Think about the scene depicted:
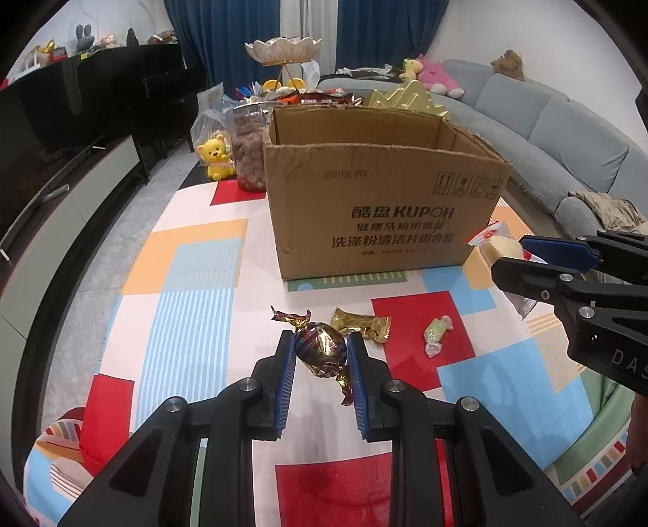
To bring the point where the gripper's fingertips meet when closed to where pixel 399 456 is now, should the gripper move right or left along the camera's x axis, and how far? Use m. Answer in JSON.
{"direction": "right", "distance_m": 0.021}

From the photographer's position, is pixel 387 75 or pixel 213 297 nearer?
pixel 213 297

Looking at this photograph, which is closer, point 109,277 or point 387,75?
point 109,277

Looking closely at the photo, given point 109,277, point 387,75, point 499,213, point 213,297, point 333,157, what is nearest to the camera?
point 333,157

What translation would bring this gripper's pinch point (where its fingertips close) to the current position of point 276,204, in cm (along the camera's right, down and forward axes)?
(-3.5, -9.1, 5.7)

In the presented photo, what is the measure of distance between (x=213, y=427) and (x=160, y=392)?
0.612 ft

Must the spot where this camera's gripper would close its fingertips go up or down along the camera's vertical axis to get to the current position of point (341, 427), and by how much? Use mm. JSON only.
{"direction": "down", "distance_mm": 87}

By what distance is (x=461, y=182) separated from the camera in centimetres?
18.4

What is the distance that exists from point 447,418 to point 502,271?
0.08m

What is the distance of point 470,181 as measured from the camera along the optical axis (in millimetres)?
182

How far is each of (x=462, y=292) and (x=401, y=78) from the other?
7.797 feet

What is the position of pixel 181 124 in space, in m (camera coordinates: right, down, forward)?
(-1.085, -1.172, 1.447)

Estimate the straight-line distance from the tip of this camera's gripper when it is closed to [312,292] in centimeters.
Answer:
13.2

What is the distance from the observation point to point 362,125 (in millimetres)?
268

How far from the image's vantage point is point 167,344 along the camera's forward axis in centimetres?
21.4

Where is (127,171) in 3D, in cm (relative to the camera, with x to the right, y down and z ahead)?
(-117.2, -62.7, 107.1)

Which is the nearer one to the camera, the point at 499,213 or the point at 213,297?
the point at 213,297

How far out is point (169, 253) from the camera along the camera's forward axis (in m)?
0.30

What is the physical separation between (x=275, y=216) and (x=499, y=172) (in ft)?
0.69

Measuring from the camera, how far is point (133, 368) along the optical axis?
19.2 centimetres

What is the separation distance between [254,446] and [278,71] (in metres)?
2.69

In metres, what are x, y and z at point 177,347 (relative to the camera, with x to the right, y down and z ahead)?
(-0.144, 0.073, 0.214)

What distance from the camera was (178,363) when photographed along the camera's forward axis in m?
0.20

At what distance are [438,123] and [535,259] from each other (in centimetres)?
25.2

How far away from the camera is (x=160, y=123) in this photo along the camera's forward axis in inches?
52.75

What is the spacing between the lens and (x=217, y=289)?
0.26 metres

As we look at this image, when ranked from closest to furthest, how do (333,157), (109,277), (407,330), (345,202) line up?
(333,157) < (345,202) < (407,330) < (109,277)
